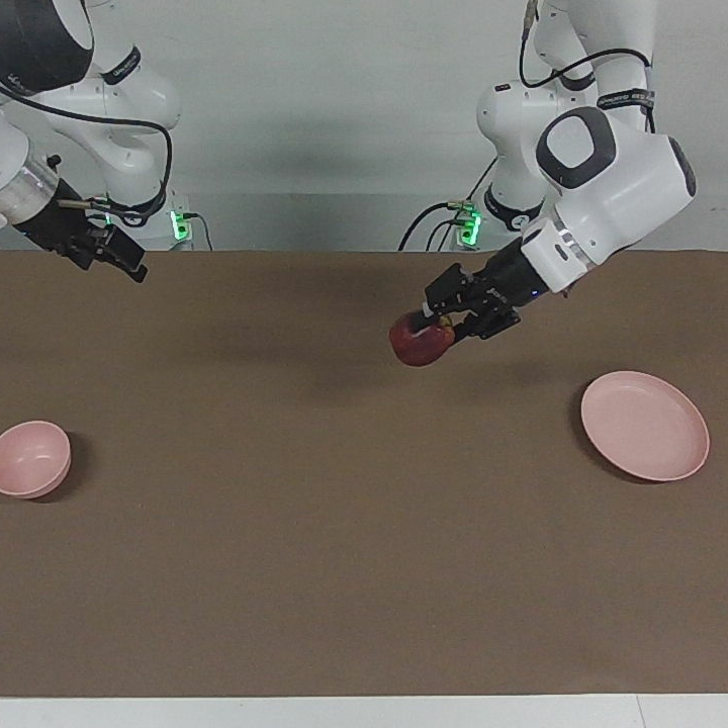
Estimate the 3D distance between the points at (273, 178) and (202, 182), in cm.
21.5
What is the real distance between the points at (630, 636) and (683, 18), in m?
1.47
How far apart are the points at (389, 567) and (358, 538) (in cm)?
6.0
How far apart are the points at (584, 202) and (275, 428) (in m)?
0.56
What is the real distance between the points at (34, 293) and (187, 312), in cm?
29.7
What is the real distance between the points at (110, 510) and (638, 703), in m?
0.75
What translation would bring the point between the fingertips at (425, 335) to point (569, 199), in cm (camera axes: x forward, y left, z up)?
-14.1, -13.7, 14.6
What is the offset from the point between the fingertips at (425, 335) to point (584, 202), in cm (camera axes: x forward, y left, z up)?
-15.8, -14.7, 13.8
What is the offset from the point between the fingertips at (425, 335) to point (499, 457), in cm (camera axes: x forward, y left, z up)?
13.7, -14.3, -18.6
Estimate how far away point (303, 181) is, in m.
1.89
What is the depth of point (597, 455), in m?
0.97
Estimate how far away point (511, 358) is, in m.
1.09
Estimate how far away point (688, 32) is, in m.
1.54
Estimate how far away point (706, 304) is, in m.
1.17
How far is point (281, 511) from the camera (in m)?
0.92
